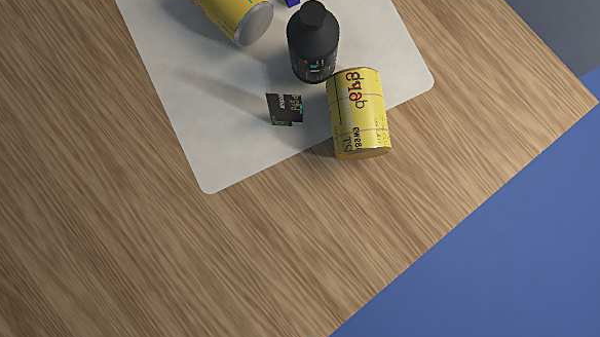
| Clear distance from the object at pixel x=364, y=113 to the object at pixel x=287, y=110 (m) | 0.035 |
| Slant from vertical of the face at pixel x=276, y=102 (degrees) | 12 |
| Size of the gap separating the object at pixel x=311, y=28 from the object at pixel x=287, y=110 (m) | 0.046 |
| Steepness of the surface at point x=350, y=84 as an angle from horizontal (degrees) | 13 |
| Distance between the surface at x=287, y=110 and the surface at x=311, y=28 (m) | 0.115 |
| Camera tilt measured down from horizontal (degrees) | 83 |
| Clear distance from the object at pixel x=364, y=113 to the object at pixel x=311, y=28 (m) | 0.012 |
